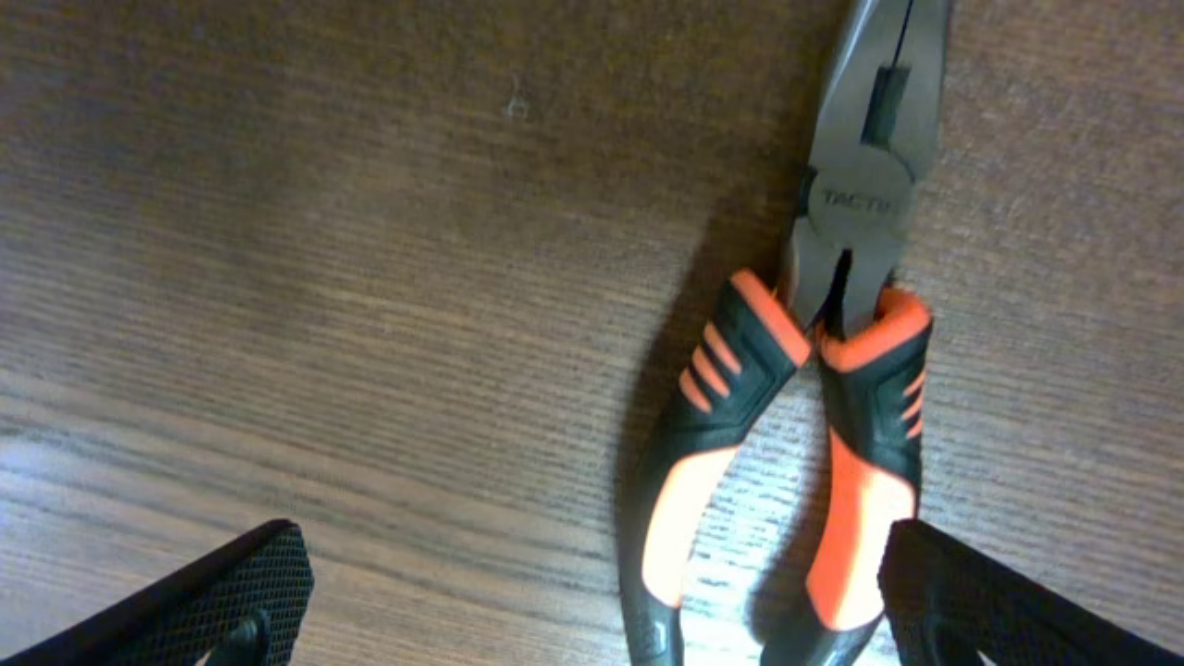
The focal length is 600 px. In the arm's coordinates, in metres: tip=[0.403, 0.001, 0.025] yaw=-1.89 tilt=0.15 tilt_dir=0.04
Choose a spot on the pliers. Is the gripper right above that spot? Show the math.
Pliers: pixel (833, 302)
Going straight down, the gripper lands at: (595, 448)
Offset right in the picture ~ 0.042 m
Offset up in the picture ~ 0.036 m
Picture right, in the arm's axes = (cos(yaw), sin(yaw)) = (cos(-1.89), sin(-1.89)) = (-0.314, -0.949)
Picture up, in the arm's axes = (-sin(yaw), cos(yaw)) = (0.949, -0.314)
Move = offset right * picture right + offset up * picture up = 0.042 * (-0.314, -0.949) + 0.036 * (0.949, -0.314) = (0.021, -0.051) m
Target = tip + move = (0.403, 0.001) + (0.021, -0.051) = (0.424, -0.050) m
Length of the move = sqrt(0.021**2 + (-0.051)**2) = 0.055 m
Lined up (within 0.02 m)? 0.055 >= 0.02, so no
